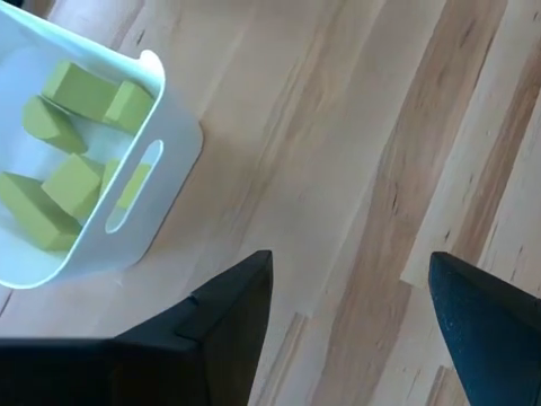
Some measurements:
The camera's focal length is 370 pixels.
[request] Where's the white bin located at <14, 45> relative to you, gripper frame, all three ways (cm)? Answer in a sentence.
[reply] In the end effector's own frame, reaching the white bin located at <14, 45> takes a move of 25.2 centimeters to the left, 7.7 centimeters up and 21.0 centimeters forward.
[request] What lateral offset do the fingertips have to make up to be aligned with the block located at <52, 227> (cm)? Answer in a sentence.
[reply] To line the gripper up with the block located at <52, 227>, it needs to move 18.1 centimeters to the left.
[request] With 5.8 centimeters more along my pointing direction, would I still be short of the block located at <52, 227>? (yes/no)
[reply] yes
